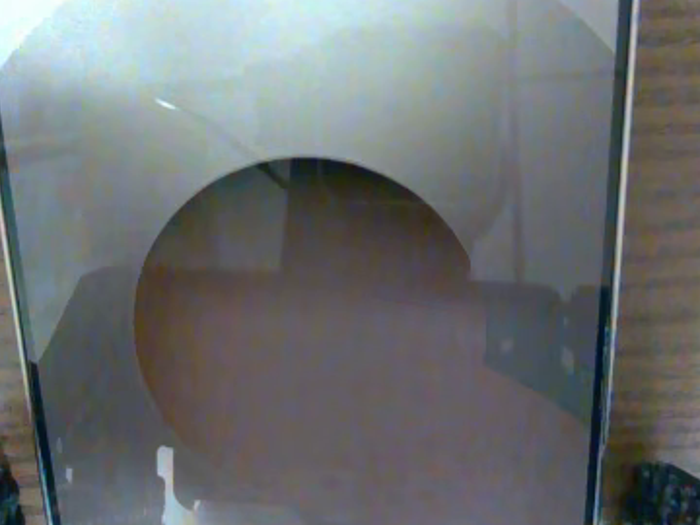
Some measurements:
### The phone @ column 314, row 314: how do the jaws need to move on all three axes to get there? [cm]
0.2 cm to the left, 3.1 cm up, 0.1 cm forward

